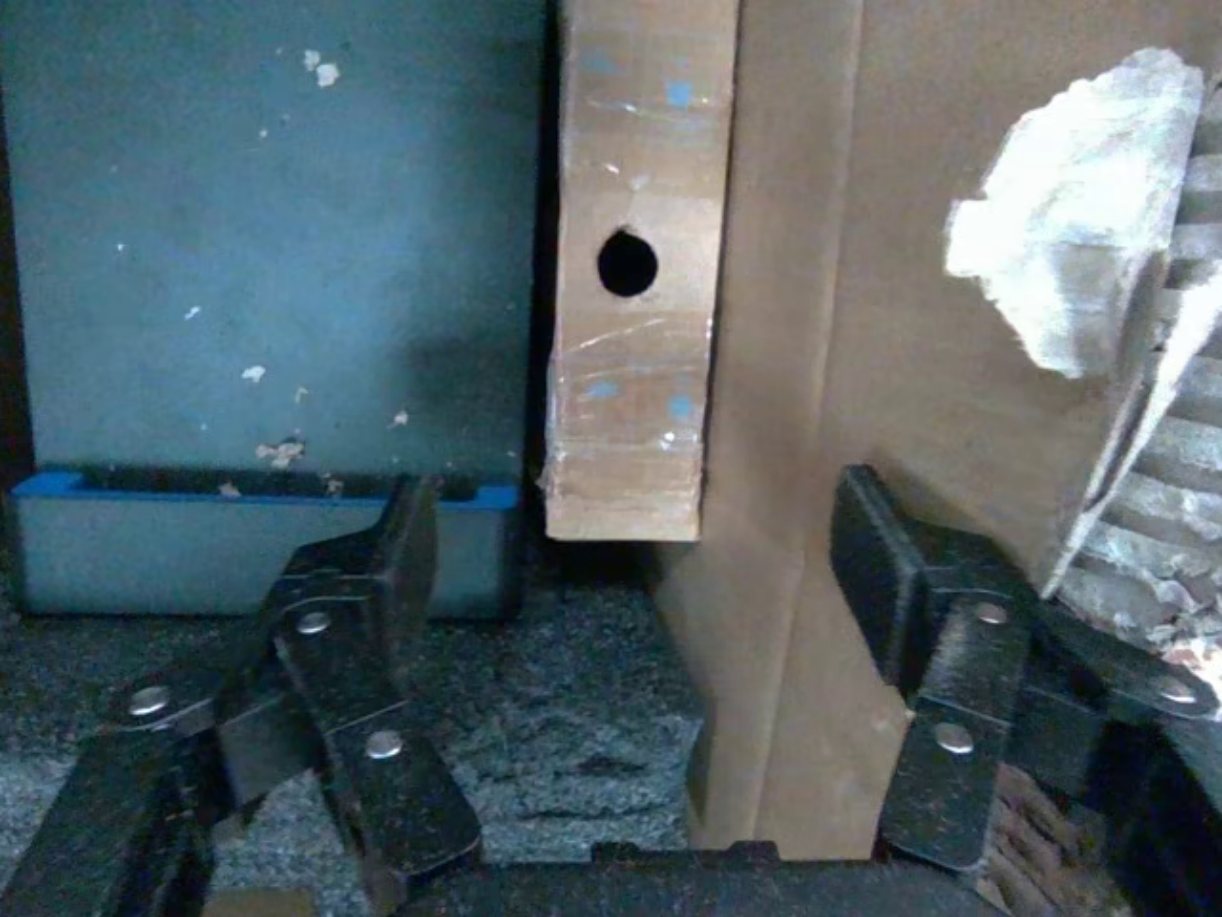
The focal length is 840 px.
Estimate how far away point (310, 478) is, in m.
0.254
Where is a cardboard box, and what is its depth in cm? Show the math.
Location: (644, 81)
Opposite edges: (558, 265), (716, 273)
Apparent span = sqrt((716 - 558)^2 + (273 - 265)^2) = 158 px
True span ≈ 4.2 cm
Distance from the camera = focal length * true span / apparent span = 840 * 4.2 / 158 = 22.3 cm
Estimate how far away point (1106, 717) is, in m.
0.093
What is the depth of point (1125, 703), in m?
0.092
